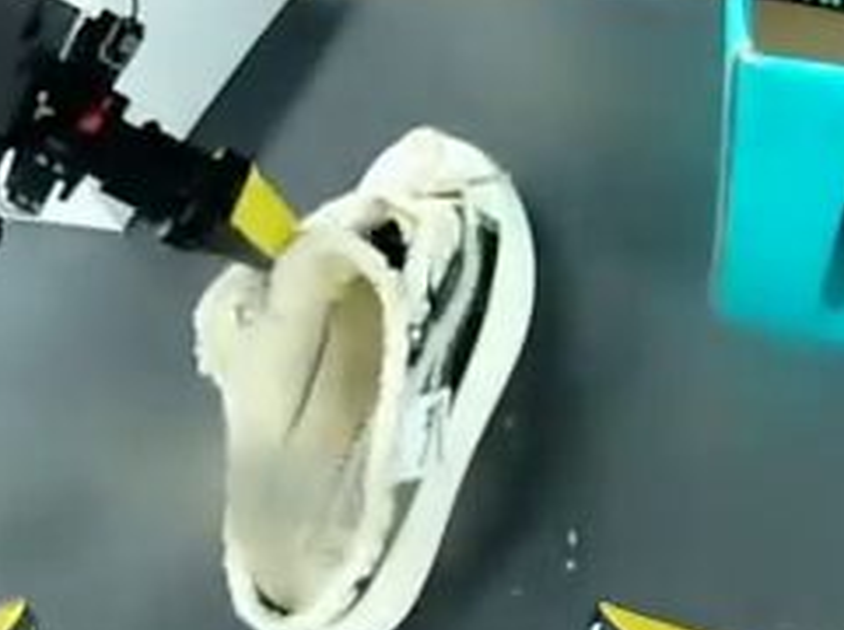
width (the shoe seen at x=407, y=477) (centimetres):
13.5
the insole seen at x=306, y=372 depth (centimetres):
32.0
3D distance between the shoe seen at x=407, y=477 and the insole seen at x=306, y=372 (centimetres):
6.6
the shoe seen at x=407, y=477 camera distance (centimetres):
28.9
